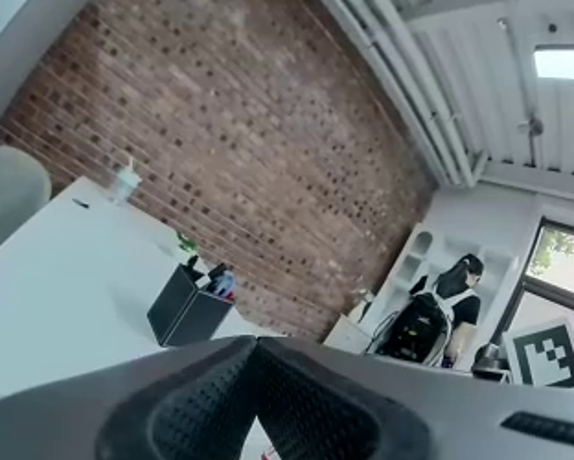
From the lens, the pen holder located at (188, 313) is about 0.42 m away.
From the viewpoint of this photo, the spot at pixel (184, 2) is 1.13 m away.
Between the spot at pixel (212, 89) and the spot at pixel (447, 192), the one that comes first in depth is the spot at pixel (212, 89).
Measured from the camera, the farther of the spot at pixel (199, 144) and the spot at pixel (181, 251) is the spot at pixel (199, 144).
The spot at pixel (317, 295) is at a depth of 2.40 m.
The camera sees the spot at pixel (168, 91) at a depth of 1.26 m.
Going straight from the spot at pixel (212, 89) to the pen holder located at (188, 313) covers 1.37 m.
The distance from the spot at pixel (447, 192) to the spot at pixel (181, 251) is 3.07 m.
